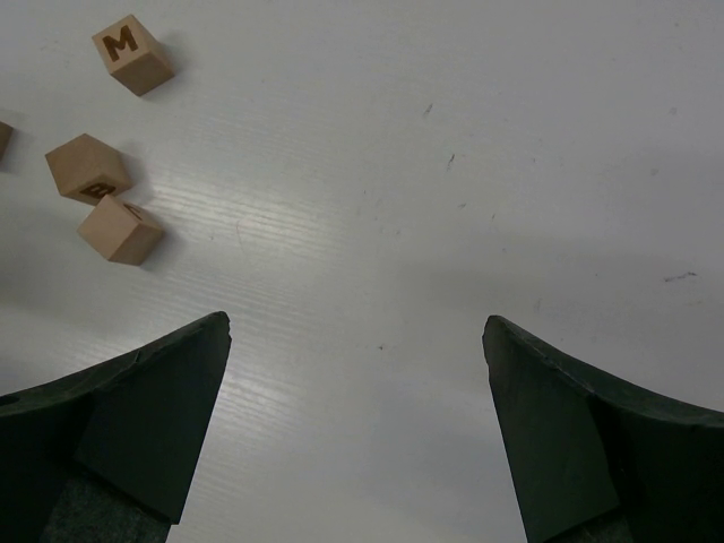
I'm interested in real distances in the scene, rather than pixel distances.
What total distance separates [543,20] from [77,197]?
0.310 meters

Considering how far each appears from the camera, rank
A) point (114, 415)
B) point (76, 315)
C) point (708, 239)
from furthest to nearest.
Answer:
point (76, 315) → point (708, 239) → point (114, 415)

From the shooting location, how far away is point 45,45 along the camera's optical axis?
0.308 m

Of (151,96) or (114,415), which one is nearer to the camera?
(114,415)

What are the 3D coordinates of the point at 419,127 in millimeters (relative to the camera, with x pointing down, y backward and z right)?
(-88, -277, 30)

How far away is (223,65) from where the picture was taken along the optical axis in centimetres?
29.4

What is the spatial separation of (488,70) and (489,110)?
0.026 m

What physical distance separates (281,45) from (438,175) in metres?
0.136

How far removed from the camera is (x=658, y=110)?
0.263m

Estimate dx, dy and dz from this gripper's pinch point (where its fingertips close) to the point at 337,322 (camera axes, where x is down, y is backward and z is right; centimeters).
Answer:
(1.4, -12.1, -1.5)

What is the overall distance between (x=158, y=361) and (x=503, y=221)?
0.703ft

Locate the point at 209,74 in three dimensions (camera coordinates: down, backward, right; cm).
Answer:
(-13.0, -29.4, -10.7)

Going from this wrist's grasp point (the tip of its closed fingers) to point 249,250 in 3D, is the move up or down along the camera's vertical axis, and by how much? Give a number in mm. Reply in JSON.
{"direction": "up", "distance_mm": 30}

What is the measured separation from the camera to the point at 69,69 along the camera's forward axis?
1.000ft

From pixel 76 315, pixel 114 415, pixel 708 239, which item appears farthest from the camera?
pixel 76 315

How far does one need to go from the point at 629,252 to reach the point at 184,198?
0.276 meters

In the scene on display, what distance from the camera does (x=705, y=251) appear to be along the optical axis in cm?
25.4

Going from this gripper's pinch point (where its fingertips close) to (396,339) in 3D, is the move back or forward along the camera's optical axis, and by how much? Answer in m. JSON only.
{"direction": "forward", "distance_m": 0.117}

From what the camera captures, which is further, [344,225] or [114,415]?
[344,225]

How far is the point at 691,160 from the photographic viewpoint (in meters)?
0.259

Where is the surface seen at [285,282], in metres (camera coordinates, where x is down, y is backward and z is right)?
(0.008, -0.276, -0.053)

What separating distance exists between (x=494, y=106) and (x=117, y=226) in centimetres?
23.8

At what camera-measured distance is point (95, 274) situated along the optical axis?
28.9 cm

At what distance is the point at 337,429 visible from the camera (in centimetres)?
26.5

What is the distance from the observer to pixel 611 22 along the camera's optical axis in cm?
27.1

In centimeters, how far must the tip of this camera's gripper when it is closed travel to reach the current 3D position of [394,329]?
12.1

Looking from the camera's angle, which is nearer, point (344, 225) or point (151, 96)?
point (344, 225)
